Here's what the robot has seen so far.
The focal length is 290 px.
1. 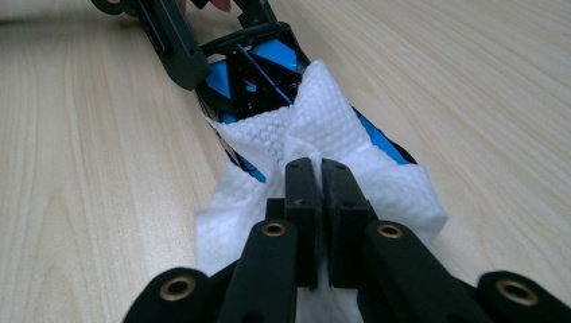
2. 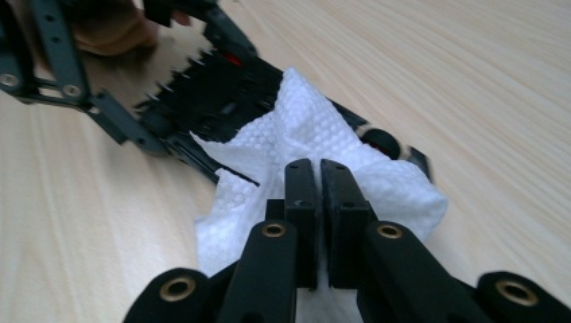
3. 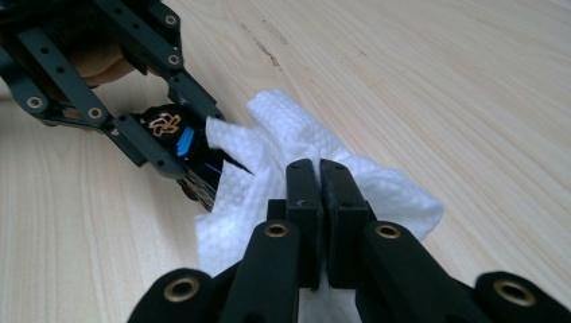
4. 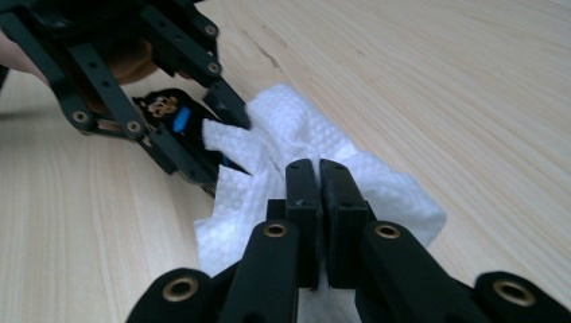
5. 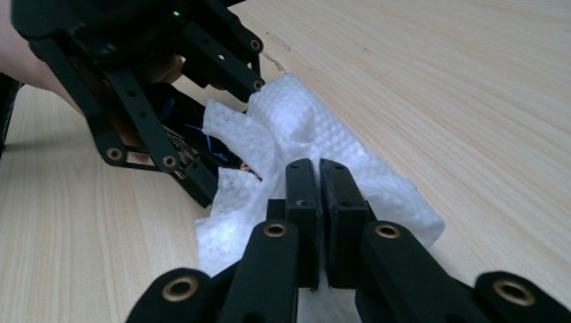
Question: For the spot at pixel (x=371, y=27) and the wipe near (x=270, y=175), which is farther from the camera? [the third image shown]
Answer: The spot at pixel (x=371, y=27).

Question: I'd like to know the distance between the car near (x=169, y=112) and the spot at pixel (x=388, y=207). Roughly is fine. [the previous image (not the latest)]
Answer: About 0.12 m.

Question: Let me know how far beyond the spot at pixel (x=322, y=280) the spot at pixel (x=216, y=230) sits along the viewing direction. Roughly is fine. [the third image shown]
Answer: About 0.04 m.

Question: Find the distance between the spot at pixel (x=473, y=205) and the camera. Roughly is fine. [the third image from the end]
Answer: About 0.19 m.

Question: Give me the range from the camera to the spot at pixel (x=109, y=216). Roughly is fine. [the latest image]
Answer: About 0.20 m.

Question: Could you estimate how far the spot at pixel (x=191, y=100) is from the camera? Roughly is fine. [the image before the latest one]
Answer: About 0.17 m.

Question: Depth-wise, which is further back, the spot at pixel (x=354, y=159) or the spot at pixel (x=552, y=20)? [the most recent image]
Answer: The spot at pixel (x=552, y=20).

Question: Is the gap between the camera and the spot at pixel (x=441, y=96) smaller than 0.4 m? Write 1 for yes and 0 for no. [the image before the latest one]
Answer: 1

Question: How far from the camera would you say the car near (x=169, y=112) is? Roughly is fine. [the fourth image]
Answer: About 0.16 m.

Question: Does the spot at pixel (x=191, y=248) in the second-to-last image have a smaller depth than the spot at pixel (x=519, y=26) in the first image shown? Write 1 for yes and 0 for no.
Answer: 1

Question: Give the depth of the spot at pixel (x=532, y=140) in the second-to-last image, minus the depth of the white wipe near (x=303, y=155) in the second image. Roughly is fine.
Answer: 0.10 m.

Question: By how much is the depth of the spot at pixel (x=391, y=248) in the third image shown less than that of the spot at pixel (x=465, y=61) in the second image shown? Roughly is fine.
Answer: 0.15 m.

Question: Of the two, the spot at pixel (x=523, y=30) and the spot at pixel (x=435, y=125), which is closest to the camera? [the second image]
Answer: The spot at pixel (x=435, y=125).

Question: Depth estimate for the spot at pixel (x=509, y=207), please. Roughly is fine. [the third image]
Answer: About 0.18 m.

